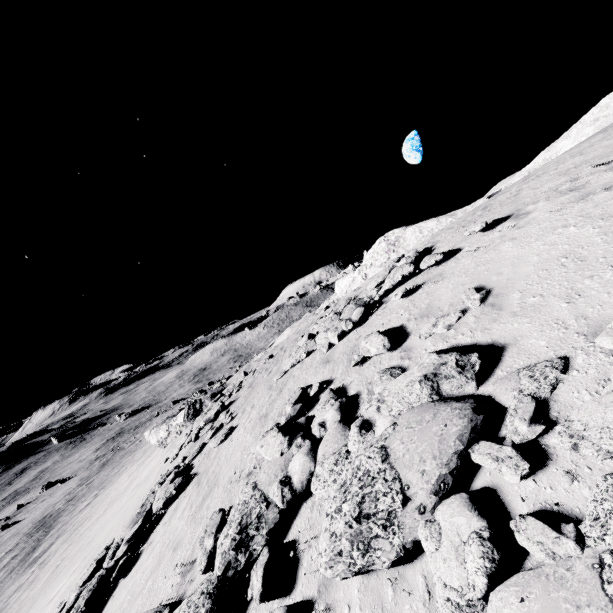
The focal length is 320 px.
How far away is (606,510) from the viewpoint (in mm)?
2786

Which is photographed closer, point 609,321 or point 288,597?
point 609,321

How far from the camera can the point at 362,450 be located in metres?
5.32

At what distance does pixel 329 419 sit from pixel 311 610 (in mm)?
3219

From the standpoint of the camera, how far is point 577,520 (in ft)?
9.84

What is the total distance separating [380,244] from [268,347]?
1749 centimetres

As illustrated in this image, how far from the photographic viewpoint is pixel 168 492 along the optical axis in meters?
11.7

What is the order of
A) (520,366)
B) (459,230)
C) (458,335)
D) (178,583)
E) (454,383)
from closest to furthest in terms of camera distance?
(520,366), (454,383), (458,335), (178,583), (459,230)

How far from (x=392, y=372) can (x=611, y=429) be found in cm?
400

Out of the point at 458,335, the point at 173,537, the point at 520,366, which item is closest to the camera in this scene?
the point at 520,366

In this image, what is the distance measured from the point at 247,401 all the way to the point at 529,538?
13501 millimetres

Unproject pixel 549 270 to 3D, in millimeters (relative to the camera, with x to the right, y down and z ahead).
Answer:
(4351, -634, 5664)

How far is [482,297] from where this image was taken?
6433mm

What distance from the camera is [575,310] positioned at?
4.67 metres

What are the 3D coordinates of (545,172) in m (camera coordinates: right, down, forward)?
(7.75, -4.32, 10.29)

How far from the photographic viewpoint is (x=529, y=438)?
12.2ft

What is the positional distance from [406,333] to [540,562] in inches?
209

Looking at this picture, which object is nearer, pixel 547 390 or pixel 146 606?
pixel 547 390

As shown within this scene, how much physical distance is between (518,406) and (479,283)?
3624mm

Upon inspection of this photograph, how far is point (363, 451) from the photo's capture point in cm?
524

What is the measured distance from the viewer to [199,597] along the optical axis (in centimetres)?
567

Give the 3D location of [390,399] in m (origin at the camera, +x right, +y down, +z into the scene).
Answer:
(1.49, 1.65, 5.61)

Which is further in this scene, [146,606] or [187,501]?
[187,501]
